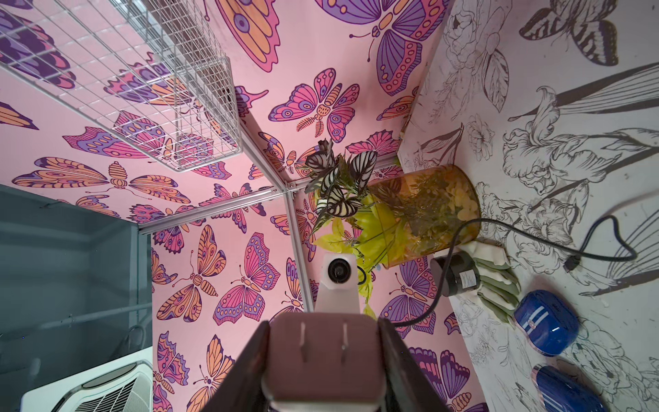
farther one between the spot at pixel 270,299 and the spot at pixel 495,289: The spot at pixel 270,299
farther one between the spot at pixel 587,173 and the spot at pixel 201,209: The spot at pixel 201,209
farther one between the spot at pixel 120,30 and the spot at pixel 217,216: The spot at pixel 217,216
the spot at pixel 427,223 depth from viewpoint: 39.4 cm
